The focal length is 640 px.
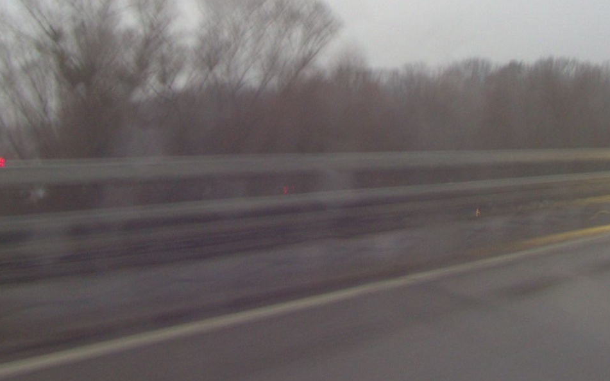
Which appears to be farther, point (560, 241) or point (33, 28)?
point (33, 28)

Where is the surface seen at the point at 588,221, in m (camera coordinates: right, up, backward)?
(4.59, -0.46, -10.82)

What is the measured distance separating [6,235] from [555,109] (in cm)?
3239

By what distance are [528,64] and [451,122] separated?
719 centimetres

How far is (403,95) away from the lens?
122 feet

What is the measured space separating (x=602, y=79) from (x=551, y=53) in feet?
9.52

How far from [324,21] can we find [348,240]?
16638 millimetres

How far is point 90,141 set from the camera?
45.4 metres

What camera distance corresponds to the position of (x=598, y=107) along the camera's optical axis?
29267mm

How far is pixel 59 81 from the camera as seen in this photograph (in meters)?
39.4

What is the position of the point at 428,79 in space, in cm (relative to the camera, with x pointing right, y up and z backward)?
(693, 610, -3619)

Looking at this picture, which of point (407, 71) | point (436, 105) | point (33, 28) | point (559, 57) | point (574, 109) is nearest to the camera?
point (574, 109)

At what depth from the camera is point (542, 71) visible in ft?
102

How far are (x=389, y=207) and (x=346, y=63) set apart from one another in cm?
2571

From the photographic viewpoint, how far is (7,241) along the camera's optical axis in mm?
37049

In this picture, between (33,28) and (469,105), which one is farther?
(33,28)

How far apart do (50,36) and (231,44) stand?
13.3 meters

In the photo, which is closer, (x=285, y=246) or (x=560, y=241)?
(x=560, y=241)

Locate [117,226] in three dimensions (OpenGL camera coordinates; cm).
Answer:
(-939, -176, -3157)

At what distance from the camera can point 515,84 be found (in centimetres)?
3254

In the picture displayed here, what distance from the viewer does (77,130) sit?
4470 centimetres

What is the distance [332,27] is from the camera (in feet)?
130

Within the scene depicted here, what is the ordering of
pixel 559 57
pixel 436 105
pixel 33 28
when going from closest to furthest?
pixel 559 57, pixel 436 105, pixel 33 28
